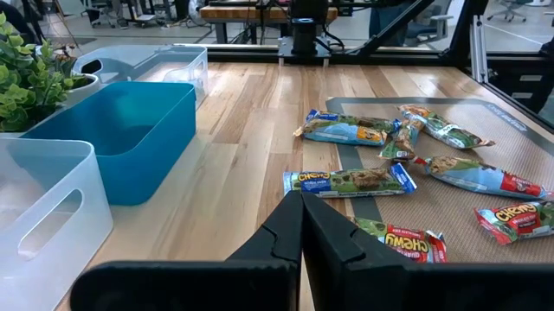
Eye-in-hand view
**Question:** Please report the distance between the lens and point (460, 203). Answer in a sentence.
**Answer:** Point (460, 203) sits 11.5 in from the camera.

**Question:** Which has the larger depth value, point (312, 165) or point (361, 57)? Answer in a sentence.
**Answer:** Between point (312, 165) and point (361, 57), the greater distance from the camera belongs to point (361, 57).

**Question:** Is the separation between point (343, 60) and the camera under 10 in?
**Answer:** No

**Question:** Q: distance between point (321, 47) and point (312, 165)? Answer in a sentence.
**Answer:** The real-world distance between point (321, 47) and point (312, 165) is approximately 18.5 in.

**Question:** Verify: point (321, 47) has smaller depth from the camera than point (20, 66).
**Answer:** No

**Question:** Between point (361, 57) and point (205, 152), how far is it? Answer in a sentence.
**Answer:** As the crow flies, point (205, 152) to point (361, 57) is 20.0 in.

